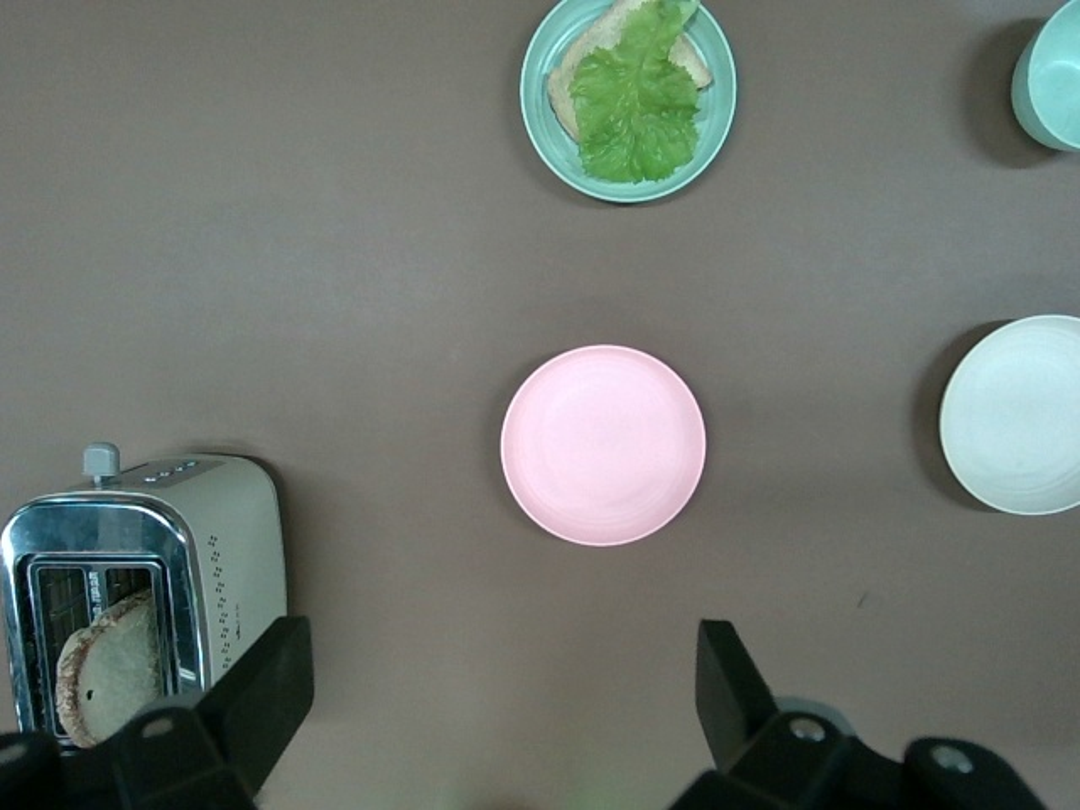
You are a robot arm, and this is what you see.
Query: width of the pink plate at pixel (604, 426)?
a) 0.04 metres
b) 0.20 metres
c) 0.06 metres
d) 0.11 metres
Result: b
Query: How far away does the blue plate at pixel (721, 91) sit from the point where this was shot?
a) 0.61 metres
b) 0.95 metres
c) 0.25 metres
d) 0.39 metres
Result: a
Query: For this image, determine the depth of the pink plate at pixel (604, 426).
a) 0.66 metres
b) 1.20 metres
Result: a
